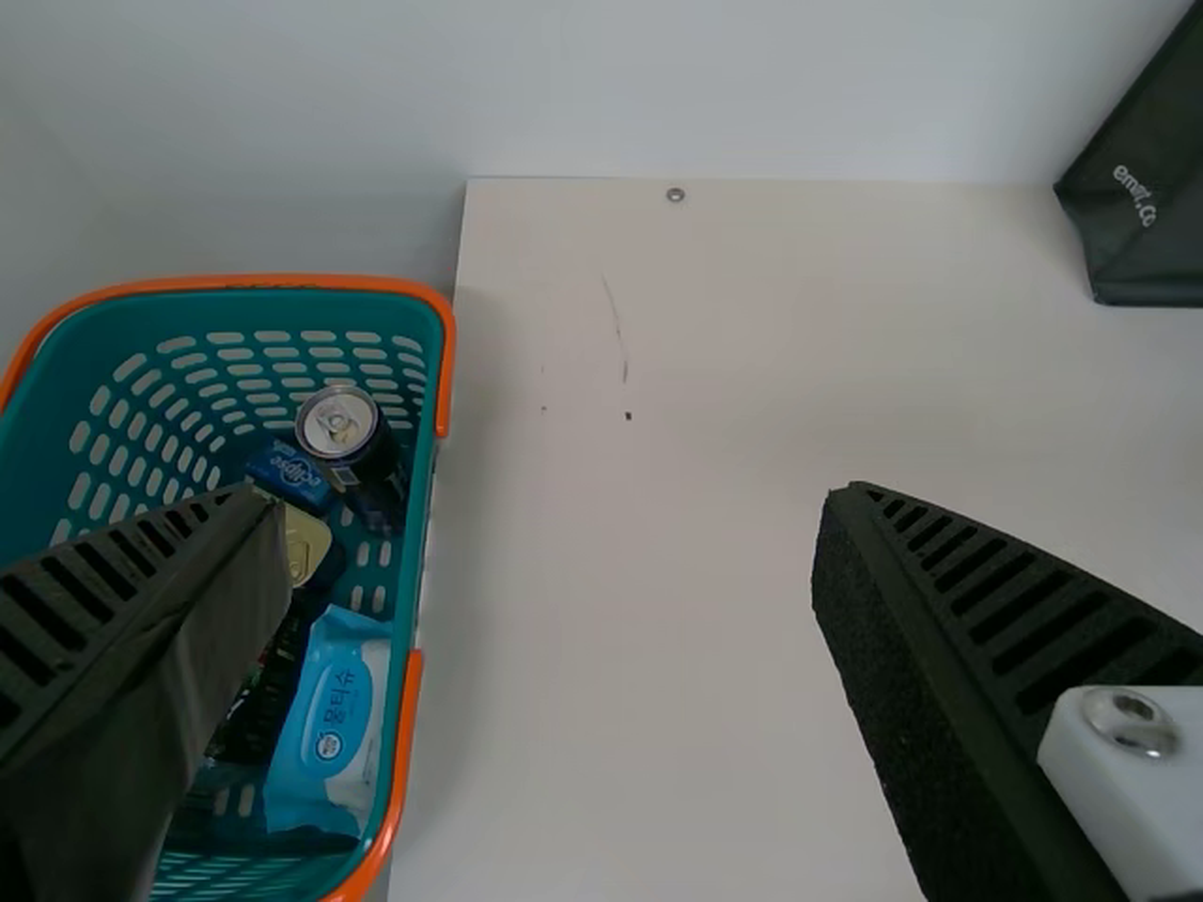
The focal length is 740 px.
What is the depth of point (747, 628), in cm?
44.2
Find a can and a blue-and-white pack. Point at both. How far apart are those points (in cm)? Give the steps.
Can: pixel (344, 433), depth ≈ 48.3 cm
Blue-and-white pack: pixel (320, 784), depth ≈ 47.6 cm
Offset across the image ≈ 23.0 cm
Depth offset = 48.3 - 47.6 = 0.7 cm
Straight-line distance = √(offset across the image² + depth offset²) = √(23.0² + 0.7²) = 23.0 cm
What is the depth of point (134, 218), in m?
0.640
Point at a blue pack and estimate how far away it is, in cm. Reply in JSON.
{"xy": [282, 468], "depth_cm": 61.1}
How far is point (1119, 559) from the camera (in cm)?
46.3
